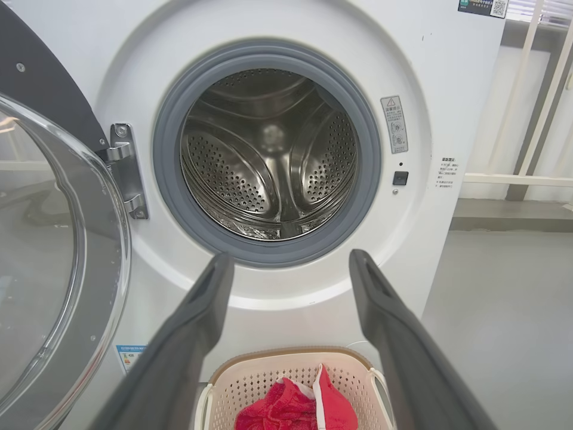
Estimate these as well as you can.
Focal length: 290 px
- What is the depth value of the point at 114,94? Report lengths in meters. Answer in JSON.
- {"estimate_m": 0.40}
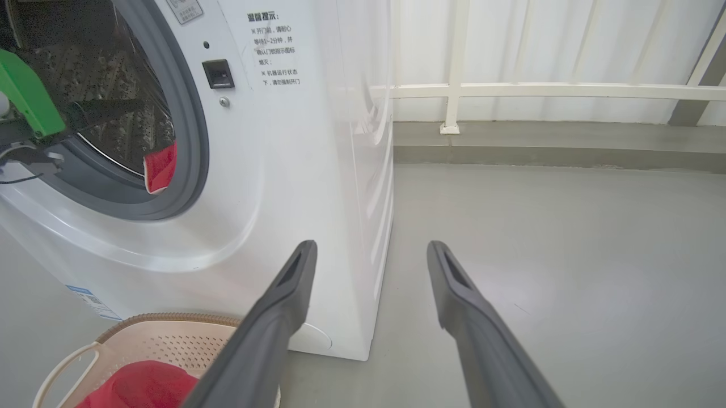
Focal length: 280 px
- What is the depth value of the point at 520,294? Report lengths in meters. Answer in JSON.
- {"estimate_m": 0.59}
